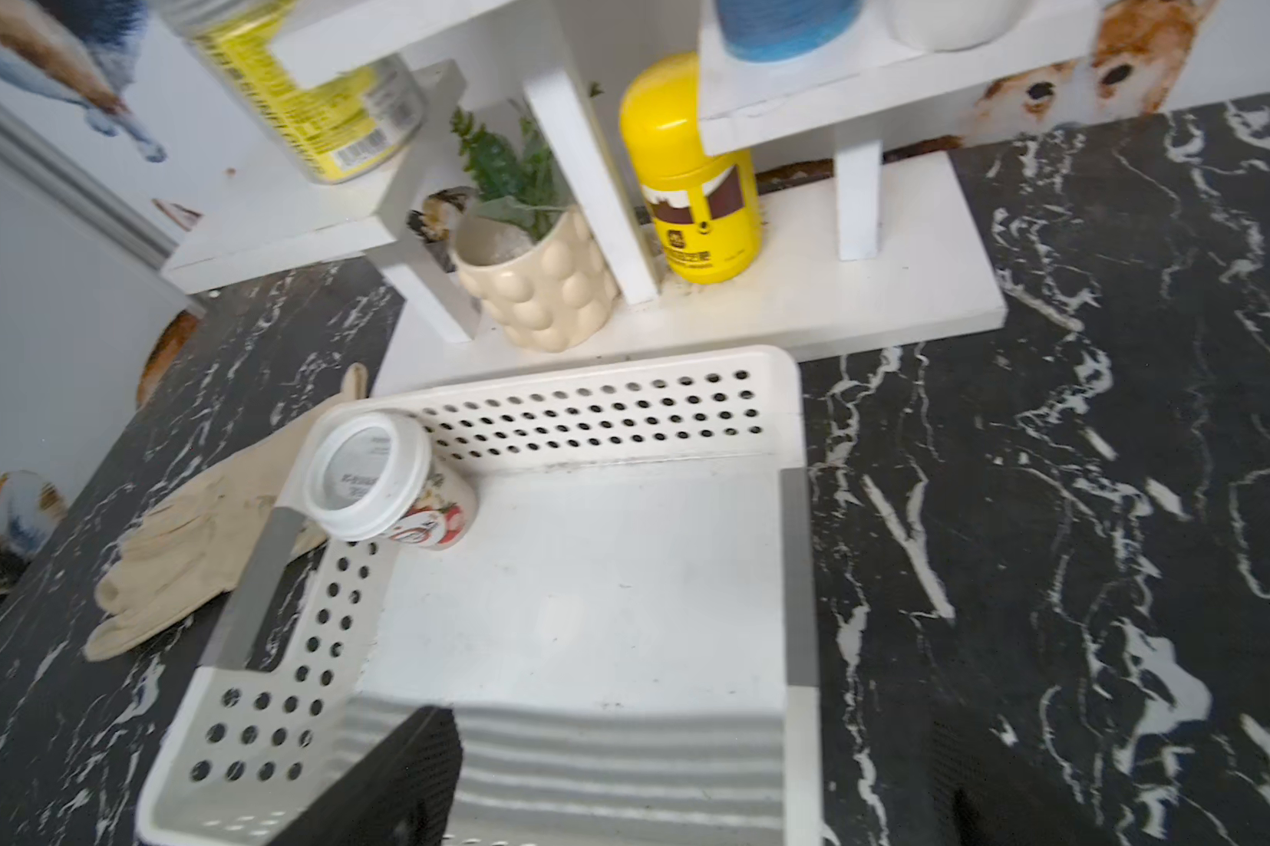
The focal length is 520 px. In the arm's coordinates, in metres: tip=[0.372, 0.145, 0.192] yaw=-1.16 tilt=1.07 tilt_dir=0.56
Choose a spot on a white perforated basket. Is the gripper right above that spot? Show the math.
White perforated basket: at (599, 584)
Spot straight below the gripper: (796, 776)
Offset right in the image ≈ -0.106 m
Offset up in the image ≈ 0.091 m
Image right, in the arm's axes = (cos(yaw), sin(yaw)) = (cos(-1.16), sin(-1.16)) = (0.399, -0.917)
Image up, in the arm's axes = (-sin(yaw), cos(yaw)) = (0.917, 0.399)
Move = offset right × image right + offset up × image up = -0.106 × (0.399, -0.917) + 0.091 × (0.917, 0.399) = (0.041, 0.134) m
New position = tip + move = (0.372, 0.145) + (0.041, 0.134) = (0.413, 0.279) m
Length of the move = √(0.041² + 0.134²) = 0.140 m
Lined up (within 0.02 m)? 0.140 ≥ 0.02, so no
